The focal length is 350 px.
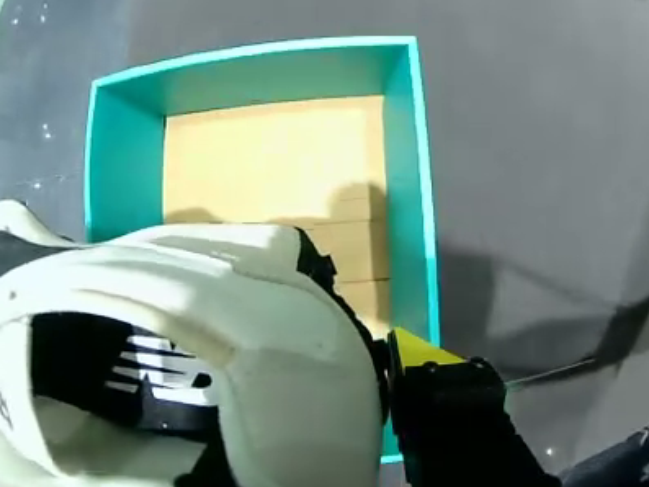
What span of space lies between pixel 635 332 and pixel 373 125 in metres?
0.539

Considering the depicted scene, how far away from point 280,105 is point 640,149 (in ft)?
1.781

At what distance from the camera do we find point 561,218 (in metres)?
0.376

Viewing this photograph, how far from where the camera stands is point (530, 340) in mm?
394

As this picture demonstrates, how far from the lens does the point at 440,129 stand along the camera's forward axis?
14.74 inches

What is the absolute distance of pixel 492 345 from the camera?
39.7 cm

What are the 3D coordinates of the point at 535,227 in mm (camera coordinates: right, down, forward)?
(264, -15, 380)

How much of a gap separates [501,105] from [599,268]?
10.90 inches

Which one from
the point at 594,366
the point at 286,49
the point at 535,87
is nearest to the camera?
the point at 286,49

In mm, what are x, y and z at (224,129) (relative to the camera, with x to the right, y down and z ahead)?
(-121, -129, 381)

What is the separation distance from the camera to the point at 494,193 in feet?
1.241

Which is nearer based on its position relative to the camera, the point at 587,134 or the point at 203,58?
the point at 203,58

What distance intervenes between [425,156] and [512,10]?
0.334 metres

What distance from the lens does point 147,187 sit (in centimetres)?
35.8

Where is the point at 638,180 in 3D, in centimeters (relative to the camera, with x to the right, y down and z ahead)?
(47.7, -8.4, 36.3)

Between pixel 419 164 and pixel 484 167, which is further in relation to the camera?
pixel 484 167

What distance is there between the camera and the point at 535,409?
404 mm

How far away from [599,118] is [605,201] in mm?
125

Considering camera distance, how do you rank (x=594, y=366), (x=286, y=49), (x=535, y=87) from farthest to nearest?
(x=594, y=366)
(x=535, y=87)
(x=286, y=49)

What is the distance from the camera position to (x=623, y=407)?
15.80 inches

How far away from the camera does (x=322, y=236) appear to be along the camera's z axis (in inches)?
15.23

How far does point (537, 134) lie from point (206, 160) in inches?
16.30

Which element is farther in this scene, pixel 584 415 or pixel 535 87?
pixel 584 415
